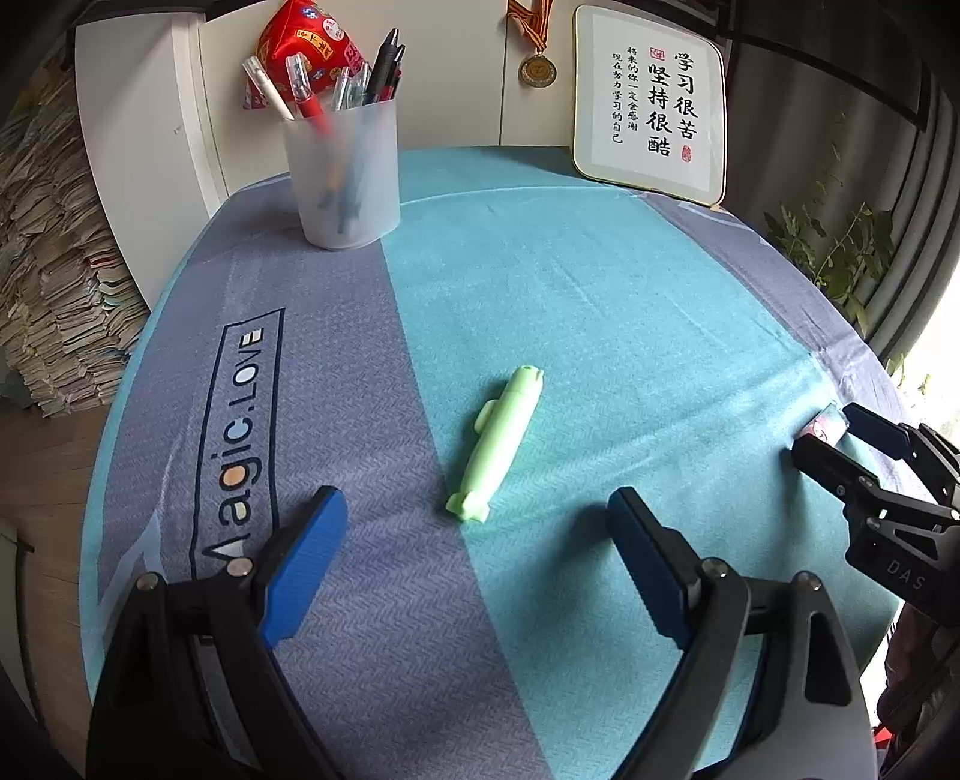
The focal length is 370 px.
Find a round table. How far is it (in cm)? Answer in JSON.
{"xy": [631, 287], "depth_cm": 20.4}
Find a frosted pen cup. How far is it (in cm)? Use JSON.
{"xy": [342, 178], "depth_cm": 18.2}
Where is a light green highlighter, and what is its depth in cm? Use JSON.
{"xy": [500, 444], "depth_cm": 12.0}
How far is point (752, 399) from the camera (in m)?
0.151
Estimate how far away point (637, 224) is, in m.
0.265
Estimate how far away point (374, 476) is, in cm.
12.2
